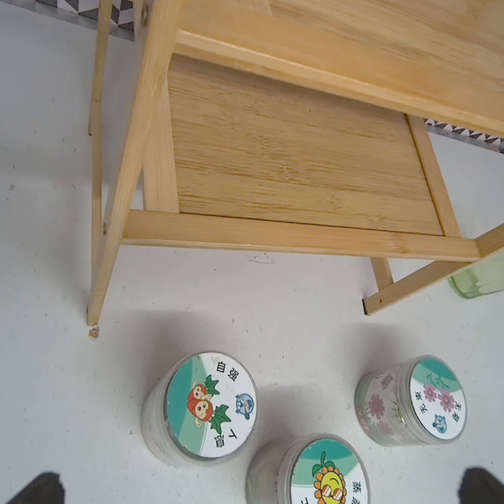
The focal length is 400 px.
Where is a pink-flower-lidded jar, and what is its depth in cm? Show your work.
Location: (409, 398)
Endpoints: (358, 420), (462, 391)
Size in the image = √((462 - 358)² + (420 - 391)²) = 108 px
Physical size ≈ 11.3 cm
Depth = focal length × physical size / size in the image = 400 × 11.3 / 108 = 41.9 cm
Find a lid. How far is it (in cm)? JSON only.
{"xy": [209, 388], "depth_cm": 32.2}
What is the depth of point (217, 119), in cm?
32.3
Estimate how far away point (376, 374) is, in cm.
46.6
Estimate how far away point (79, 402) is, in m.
0.356
